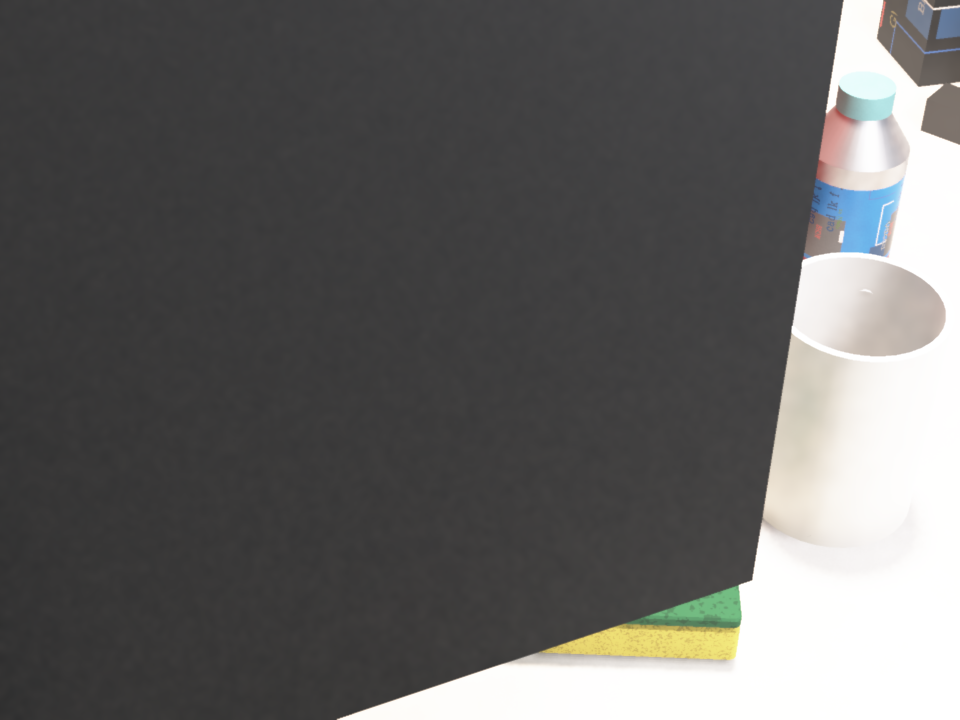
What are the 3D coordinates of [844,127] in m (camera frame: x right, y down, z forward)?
(0.192, -0.122, 0.826)

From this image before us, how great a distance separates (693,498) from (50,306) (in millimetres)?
248

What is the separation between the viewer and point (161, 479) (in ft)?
1.483

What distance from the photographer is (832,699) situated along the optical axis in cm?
66.1

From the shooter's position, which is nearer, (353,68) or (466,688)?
(353,68)

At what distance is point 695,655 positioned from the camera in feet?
2.212

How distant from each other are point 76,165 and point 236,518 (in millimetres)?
134

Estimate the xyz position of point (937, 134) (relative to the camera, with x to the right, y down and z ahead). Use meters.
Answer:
(0.293, -0.144, 1.005)

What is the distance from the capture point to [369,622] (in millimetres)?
526

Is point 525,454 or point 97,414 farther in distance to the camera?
point 525,454

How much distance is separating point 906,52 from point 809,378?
0.468 metres

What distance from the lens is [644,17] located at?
0.422m

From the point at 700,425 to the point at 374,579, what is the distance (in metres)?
0.122

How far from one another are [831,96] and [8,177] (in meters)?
0.766

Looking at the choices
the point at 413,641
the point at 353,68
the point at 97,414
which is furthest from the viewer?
the point at 413,641

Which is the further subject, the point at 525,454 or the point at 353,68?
the point at 525,454

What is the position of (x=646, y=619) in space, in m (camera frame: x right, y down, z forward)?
(0.070, 0.109, 0.661)

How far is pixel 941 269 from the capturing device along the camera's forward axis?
896 millimetres

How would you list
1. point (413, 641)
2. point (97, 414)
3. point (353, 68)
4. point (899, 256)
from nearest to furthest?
1. point (353, 68)
2. point (97, 414)
3. point (413, 641)
4. point (899, 256)

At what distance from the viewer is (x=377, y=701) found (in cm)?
55.3

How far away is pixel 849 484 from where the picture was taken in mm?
702

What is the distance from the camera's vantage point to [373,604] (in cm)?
52.1

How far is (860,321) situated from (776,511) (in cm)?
9.7
